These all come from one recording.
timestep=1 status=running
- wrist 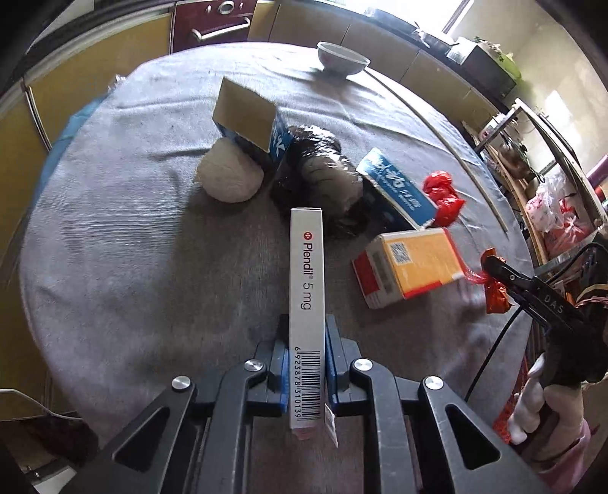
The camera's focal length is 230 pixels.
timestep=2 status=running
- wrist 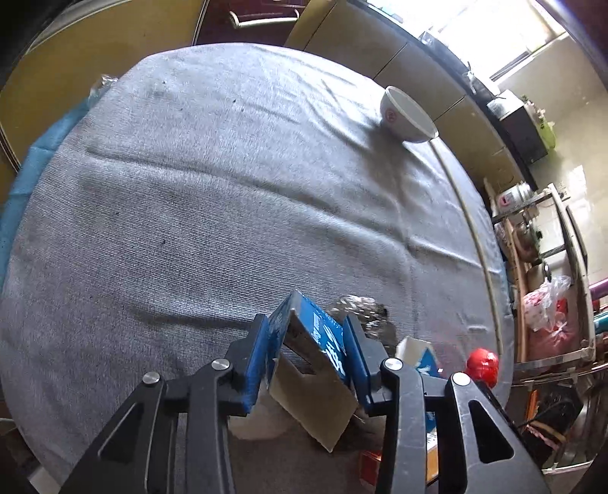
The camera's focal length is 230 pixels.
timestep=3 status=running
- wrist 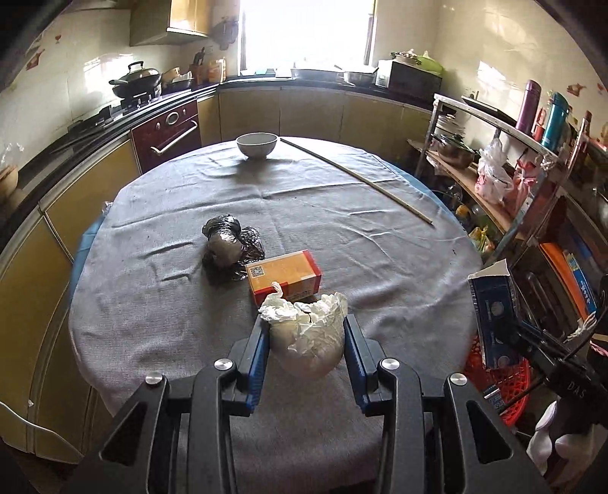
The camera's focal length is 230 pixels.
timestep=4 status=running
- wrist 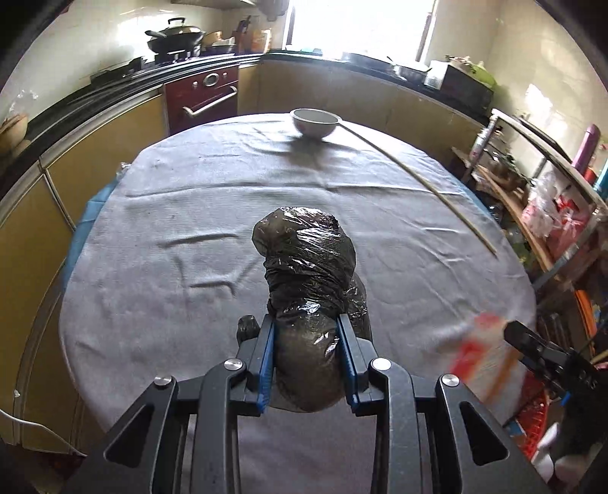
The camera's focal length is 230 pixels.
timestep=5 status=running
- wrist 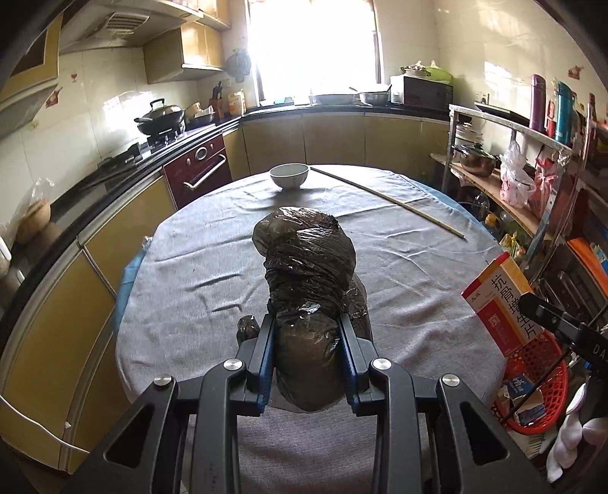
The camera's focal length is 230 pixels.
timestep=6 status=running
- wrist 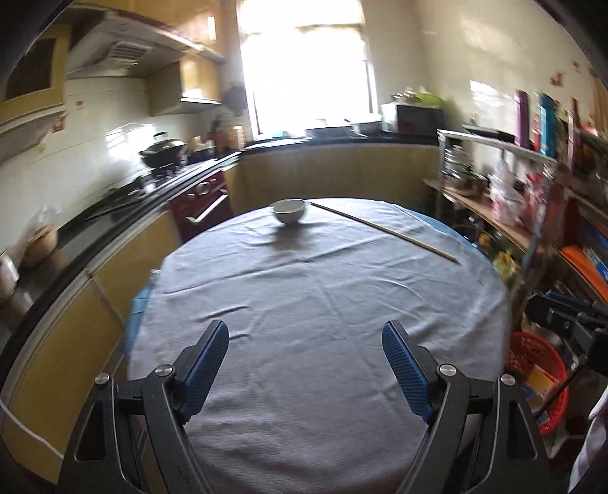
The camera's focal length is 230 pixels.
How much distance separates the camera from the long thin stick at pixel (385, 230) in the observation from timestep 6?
About 0.619 meters
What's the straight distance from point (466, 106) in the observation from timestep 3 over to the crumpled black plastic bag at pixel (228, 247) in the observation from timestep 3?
About 0.967 meters
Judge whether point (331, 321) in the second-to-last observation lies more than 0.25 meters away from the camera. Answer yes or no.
No
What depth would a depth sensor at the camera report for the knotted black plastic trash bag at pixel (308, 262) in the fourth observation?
About 0.122 meters
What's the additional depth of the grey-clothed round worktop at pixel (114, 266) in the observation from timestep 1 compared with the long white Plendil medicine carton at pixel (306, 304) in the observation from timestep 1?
About 0.038 meters
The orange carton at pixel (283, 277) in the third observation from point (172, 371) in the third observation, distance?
About 0.176 meters
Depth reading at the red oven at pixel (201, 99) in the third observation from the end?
About 0.659 meters
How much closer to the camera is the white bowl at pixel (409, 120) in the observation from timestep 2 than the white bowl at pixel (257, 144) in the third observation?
0.267 meters
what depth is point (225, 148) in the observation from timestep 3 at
About 0.664 meters
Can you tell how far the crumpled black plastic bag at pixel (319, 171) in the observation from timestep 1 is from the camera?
About 0.157 meters
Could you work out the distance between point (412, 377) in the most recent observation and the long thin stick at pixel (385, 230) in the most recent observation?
About 0.587 meters
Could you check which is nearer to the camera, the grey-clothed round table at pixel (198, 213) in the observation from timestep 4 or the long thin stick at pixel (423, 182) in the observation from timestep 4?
The grey-clothed round table
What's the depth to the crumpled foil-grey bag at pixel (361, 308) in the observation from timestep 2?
About 0.162 meters
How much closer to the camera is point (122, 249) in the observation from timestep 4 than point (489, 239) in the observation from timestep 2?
0.179 meters
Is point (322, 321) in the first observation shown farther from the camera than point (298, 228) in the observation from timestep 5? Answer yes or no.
No
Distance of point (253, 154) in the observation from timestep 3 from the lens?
About 0.576 meters
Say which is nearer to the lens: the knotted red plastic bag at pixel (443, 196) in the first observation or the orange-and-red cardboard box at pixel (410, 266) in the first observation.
The orange-and-red cardboard box
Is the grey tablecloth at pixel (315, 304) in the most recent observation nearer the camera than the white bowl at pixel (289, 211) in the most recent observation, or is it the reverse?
The grey tablecloth
